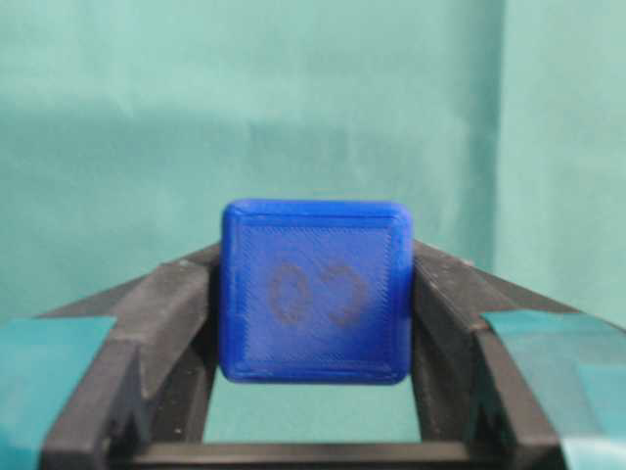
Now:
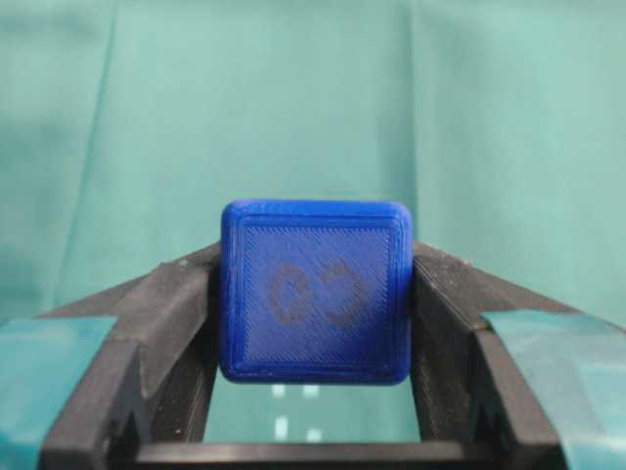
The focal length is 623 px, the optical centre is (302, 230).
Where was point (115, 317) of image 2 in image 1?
on the gripper
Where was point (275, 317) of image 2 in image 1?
moved
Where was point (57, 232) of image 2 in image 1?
out of view
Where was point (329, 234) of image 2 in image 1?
moved
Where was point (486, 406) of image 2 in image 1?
on the gripper
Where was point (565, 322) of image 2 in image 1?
on the gripper
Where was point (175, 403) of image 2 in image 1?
on the gripper
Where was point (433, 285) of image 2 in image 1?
on the gripper
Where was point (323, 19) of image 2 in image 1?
out of view
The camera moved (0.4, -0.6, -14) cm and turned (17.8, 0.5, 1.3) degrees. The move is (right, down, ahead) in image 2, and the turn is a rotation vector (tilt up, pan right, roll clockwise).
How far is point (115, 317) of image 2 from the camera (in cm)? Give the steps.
Match in image 1: it moves with the camera, so can't triangulate
Estimated depth ≈ 10.2 cm
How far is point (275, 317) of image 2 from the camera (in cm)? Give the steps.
Match in image 1: it moved, so can't triangulate
Estimated depth ≈ 13.6 cm
